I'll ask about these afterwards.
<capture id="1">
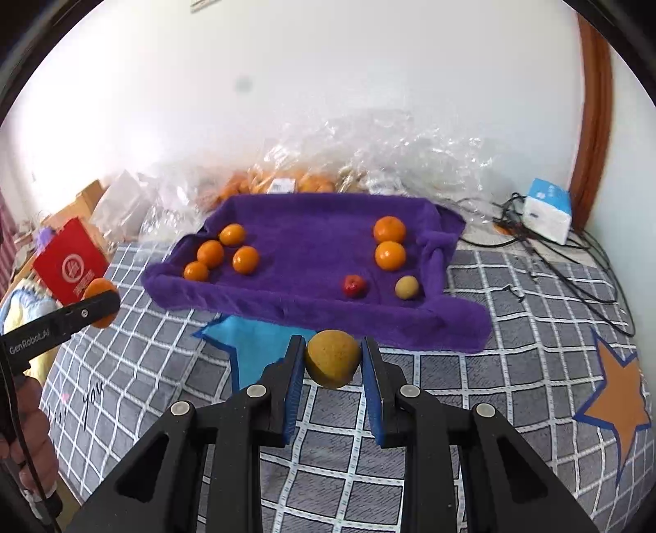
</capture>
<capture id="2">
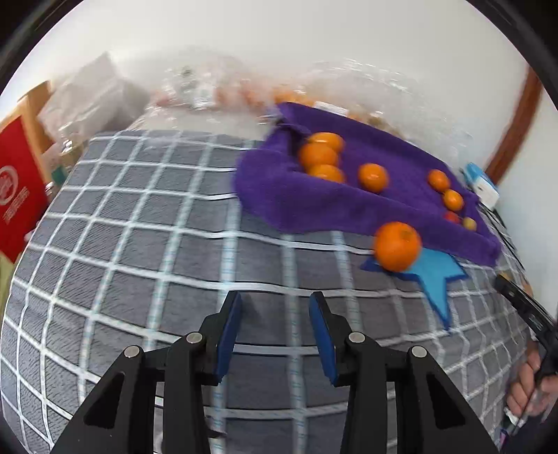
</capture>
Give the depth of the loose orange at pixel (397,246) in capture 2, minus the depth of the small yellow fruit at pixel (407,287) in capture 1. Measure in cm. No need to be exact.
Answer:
-9
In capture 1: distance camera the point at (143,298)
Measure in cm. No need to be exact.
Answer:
30
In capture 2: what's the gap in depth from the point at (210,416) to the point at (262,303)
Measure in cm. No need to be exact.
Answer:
5
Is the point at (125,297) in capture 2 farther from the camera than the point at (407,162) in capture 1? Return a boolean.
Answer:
False
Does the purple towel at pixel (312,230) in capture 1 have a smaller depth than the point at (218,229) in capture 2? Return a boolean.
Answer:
False
